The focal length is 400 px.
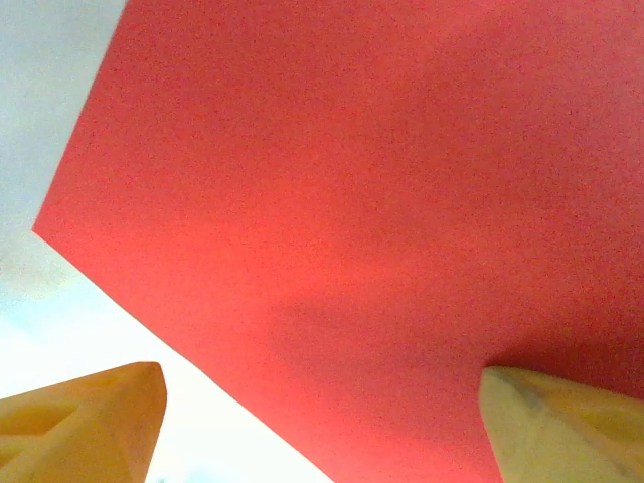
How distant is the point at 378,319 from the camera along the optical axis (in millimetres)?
97

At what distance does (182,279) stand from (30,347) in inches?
6.31

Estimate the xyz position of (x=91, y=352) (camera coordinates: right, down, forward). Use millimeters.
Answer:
(-106, 51, 181)

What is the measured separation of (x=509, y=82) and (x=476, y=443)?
99mm

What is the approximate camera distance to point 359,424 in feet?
0.426

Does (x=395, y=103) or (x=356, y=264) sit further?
(x=356, y=264)

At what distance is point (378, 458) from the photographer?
139 millimetres

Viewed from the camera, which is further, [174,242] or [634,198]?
[174,242]

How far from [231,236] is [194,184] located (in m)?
0.015

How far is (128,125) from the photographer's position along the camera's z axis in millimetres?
86

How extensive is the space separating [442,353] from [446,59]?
0.067 meters

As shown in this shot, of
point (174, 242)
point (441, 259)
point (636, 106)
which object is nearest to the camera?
point (636, 106)

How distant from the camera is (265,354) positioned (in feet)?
0.405

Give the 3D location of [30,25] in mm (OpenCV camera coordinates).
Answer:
(-56, -42, 76)

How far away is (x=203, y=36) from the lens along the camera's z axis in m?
0.070

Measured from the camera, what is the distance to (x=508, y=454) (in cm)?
8.3

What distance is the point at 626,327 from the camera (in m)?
0.072

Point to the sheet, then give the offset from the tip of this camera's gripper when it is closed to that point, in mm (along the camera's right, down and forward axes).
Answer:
(352, 201), offset (5, -42, -13)
